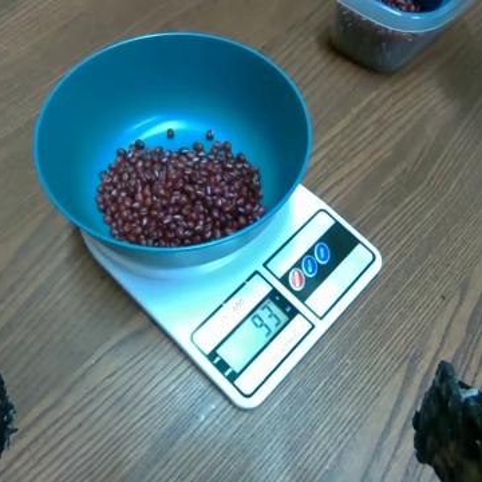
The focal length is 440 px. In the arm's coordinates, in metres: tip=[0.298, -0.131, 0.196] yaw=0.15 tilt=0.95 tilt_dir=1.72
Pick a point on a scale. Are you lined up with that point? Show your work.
Scale: pixel (245, 308)
Going straight down, the gripper lands at: (222, 447)
Error right in the picture ≈ 0.015 m
Error up in the picture ≈ 0.086 m
Picture right, in the arm's axes = (cos(yaw), sin(yaw)) = (cos(0.15), sin(0.15)) = (0.989, 0.149)
Picture up, in the arm's axes = (-sin(yaw), cos(yaw)) = (-0.149, 0.989)
Move = error right * picture right + error up * picture up = 0.015 * (0.989, 0.149) + 0.086 * (-0.149, 0.989) = (0.002, 0.087) m
Goal = tip + move = (0.298, -0.131) + (0.002, 0.087) = (0.300, -0.044) m
Length of the move = sqrt(0.002^2 + 0.087^2) = 0.087 m
Lined up (within 0.02 m)? 0.087 >= 0.02, so no
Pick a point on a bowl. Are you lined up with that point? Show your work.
Bowl: pixel (186, 82)
Going straight down, the gripper lands at: (222, 447)
Error right in the picture ≈ -0.029 m
Error up in the picture ≈ 0.244 m
Picture right, in the arm's axes = (cos(yaw), sin(yaw)) = (cos(0.15), sin(0.15)) = (0.989, 0.149)
Picture up, in the arm's axes = (-sin(yaw), cos(yaw)) = (-0.149, 0.989)
Move = error right * picture right + error up * picture up = -0.029 * (0.989, 0.149) + 0.244 * (-0.149, 0.989) = (-0.065, 0.237) m
Goal = tip + move = (0.298, -0.131) + (-0.065, 0.237) = (0.233, 0.106) m
Length of the move = sqrt((-0.065)^2 + 0.237^2) = 0.246 m
Lined up (within 0.02 m)? 0.246 >= 0.02, so no
